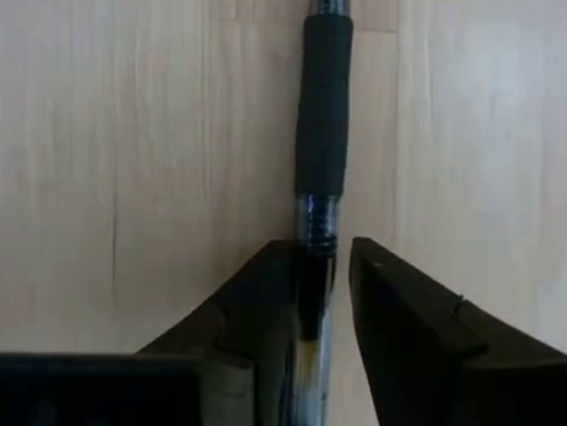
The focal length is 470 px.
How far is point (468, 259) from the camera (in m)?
0.102
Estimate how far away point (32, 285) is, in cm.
7.6
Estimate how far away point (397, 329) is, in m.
0.067
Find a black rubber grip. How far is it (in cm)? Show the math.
Location: (322, 135)
Edge pixels: (319, 194), (328, 15)
Span in pixels = √((328 - 319)² + (194 - 15)²) = 179 px
True span ≈ 3.1 cm
Depth = focal length · true span / span in pixels = 470 · 3.1 / 179 = 8.1 cm
